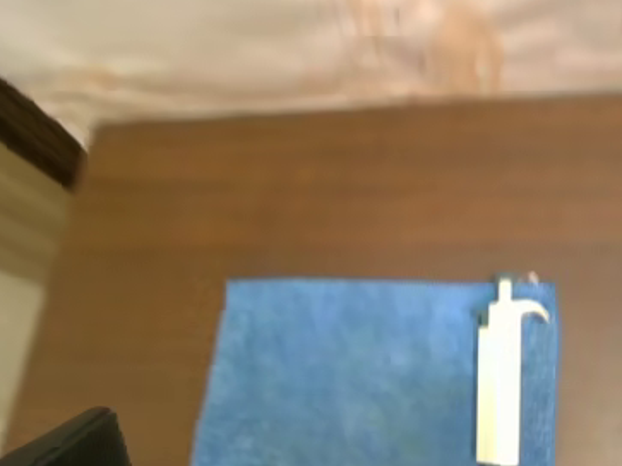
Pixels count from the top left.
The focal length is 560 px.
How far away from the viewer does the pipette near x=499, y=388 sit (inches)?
15.9 in

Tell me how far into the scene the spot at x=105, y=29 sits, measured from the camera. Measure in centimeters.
52.2 cm

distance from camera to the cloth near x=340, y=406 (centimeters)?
45.5 cm

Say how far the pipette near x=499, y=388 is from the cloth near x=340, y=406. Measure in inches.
5.1 in

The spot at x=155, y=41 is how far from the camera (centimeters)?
52.7 cm

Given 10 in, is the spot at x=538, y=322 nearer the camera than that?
No

